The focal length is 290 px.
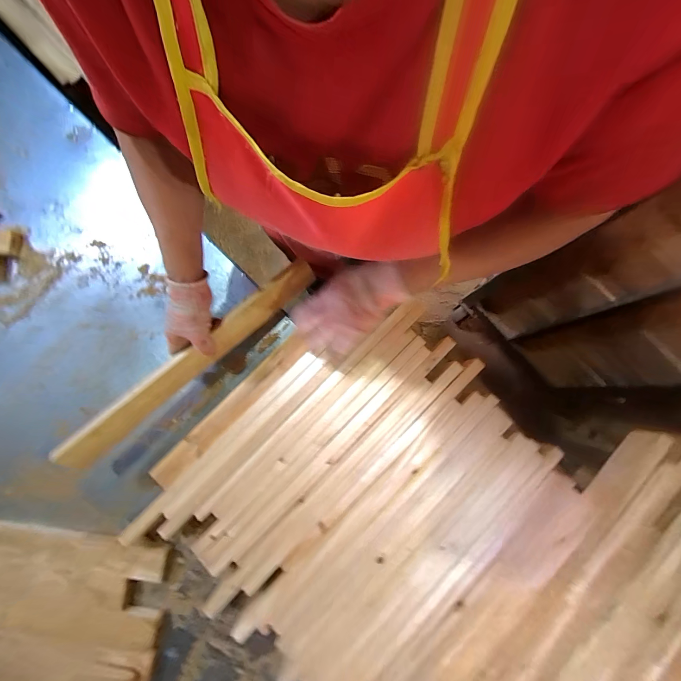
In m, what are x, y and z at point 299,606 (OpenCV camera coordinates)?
(-0.063, 0.405, 0.439)

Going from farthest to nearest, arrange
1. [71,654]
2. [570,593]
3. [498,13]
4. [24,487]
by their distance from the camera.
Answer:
[24,487], [71,654], [570,593], [498,13]

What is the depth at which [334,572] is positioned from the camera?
44.3 cm

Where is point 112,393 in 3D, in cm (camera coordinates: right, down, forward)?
(-43.4, 10.0, 54.9)

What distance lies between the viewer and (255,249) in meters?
1.445

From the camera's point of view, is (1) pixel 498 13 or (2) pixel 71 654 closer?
(1) pixel 498 13

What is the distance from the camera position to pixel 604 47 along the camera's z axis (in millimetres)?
135

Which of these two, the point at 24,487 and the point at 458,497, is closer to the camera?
the point at 458,497

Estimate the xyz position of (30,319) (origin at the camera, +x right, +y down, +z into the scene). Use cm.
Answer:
(-63.2, -4.3, 58.8)

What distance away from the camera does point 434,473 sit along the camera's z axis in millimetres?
466

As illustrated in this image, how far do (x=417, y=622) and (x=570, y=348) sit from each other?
2.814ft

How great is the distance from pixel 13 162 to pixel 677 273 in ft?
4.595

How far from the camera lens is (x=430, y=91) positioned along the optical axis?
0.530 feet

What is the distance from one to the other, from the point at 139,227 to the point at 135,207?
0.163ft

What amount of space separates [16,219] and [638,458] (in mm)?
1262

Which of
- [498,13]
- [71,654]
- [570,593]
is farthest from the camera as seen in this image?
[71,654]

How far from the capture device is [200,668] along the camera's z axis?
487 millimetres

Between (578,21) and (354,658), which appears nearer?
(578,21)

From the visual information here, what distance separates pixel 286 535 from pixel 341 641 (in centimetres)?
16.5

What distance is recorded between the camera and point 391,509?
1.509 feet

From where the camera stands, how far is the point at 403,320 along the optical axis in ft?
1.656

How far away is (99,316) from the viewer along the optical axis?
1.947ft

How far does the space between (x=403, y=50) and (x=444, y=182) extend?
2.91 inches
